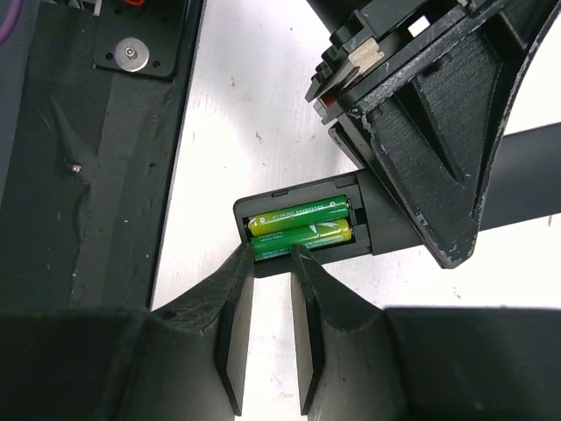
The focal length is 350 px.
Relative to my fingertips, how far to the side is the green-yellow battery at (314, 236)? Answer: right by 18 mm
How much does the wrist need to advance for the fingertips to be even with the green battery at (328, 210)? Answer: about 12 mm
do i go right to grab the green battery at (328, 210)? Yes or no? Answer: yes
